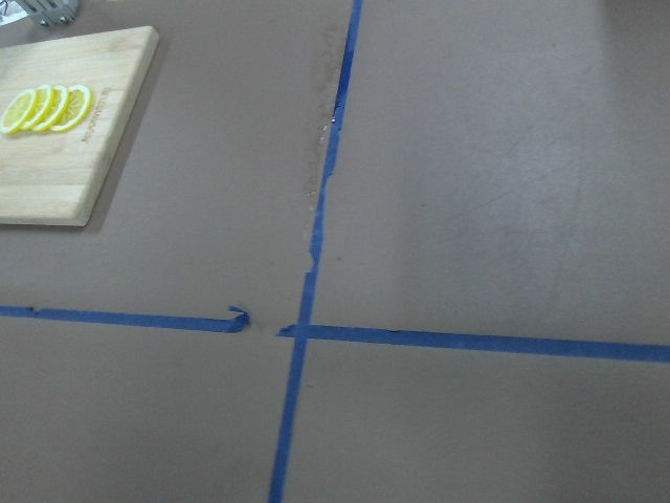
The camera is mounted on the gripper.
### At what distance from the camera does point 425,339 appear, in m? Just the number.
0.324

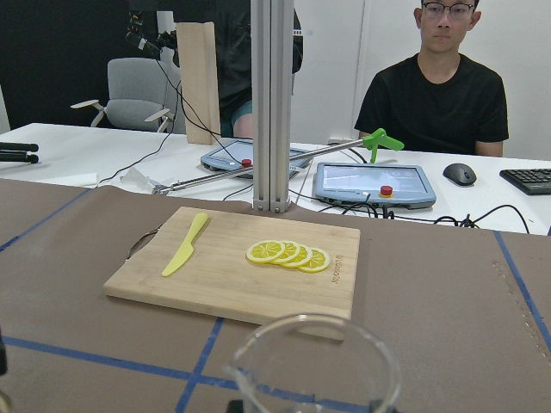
### At what distance from the camera does point 30,160 appear, in m? Just the number.
1.226

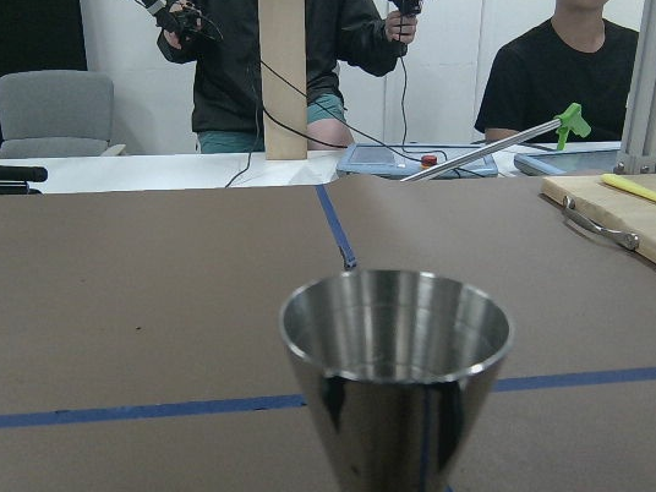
### At what distance from the camera does point 557,20 appear, in m? Just the number.
1.492

